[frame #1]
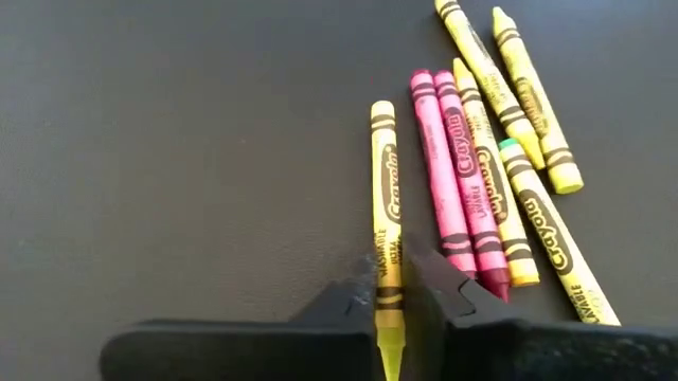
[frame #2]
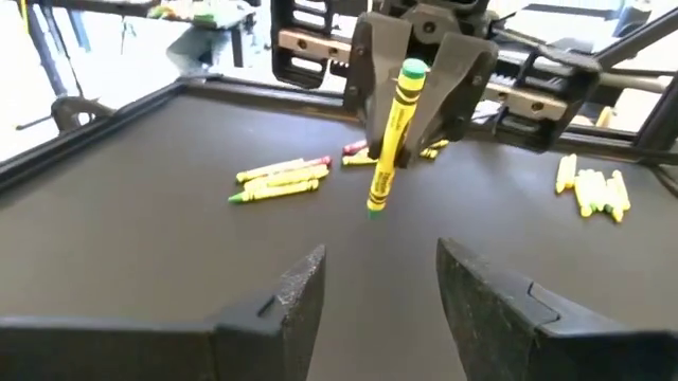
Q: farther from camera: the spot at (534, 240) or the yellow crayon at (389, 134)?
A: spot at (534, 240)
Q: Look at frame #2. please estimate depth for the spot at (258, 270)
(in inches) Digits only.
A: 10.5
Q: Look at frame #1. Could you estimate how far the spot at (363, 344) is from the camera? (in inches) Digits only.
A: 1.6
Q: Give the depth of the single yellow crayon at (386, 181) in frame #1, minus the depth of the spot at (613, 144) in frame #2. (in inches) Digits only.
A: -14.6
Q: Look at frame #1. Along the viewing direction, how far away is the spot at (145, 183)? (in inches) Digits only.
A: 4.2
